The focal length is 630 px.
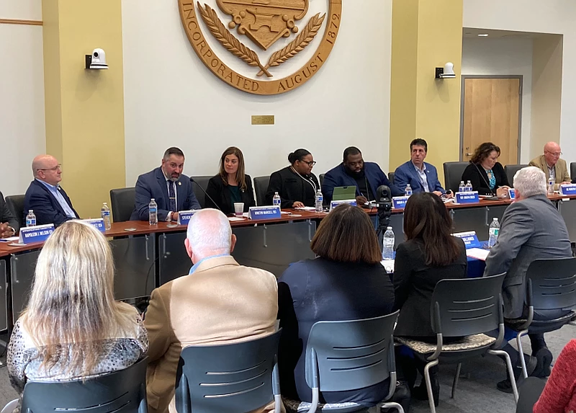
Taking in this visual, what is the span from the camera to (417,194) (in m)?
3.08

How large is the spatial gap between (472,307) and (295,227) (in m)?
2.45

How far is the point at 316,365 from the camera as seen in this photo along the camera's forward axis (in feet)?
7.74

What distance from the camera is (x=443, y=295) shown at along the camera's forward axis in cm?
286

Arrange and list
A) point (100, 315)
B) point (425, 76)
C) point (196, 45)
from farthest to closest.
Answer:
point (425, 76) → point (196, 45) → point (100, 315)

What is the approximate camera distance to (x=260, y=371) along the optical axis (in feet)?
7.14

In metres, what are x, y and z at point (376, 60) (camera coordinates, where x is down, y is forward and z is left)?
(-1.72, 7.48, -1.04)

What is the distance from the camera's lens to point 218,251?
2293 mm

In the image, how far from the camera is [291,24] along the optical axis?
680 cm

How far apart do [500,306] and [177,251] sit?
2.47 metres

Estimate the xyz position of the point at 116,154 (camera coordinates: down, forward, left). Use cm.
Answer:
(-47, 575, 156)

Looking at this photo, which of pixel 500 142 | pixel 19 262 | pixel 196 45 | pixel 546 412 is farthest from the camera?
pixel 500 142

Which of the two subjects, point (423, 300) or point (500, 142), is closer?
point (423, 300)

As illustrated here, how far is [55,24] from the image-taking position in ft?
17.7

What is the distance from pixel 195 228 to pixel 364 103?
5.43 m

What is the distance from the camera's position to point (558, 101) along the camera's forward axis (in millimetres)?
9195

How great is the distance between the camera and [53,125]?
562cm

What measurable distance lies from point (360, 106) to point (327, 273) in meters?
5.24

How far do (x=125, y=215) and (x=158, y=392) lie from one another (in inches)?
125

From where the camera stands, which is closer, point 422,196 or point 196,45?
point 422,196

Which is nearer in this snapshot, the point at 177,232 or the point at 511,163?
the point at 177,232

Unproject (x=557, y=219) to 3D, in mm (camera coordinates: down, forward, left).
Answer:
(72, 3506, -1491)

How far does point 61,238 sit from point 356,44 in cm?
597
